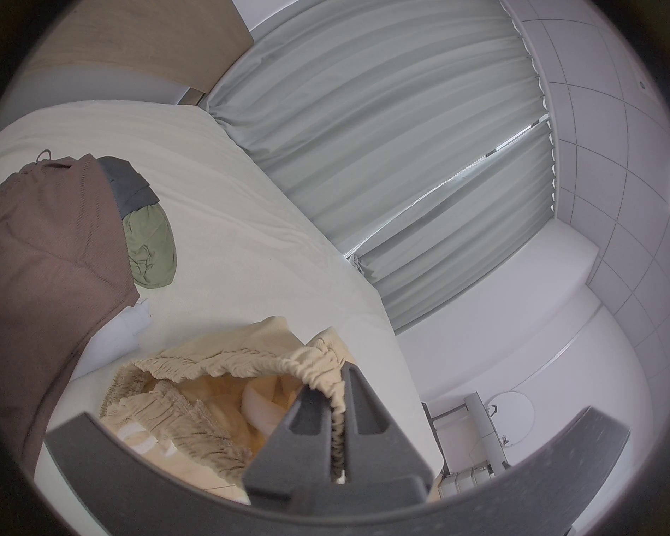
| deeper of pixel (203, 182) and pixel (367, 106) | pixel (367, 106) |
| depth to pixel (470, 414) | 1.346 m |
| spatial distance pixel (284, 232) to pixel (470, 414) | 2.481 m |
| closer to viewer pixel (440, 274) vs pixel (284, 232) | pixel (284, 232) |
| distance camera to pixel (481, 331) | 1.617 m |
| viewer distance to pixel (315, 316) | 0.560 m |
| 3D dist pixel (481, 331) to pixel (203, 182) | 2.508 m |
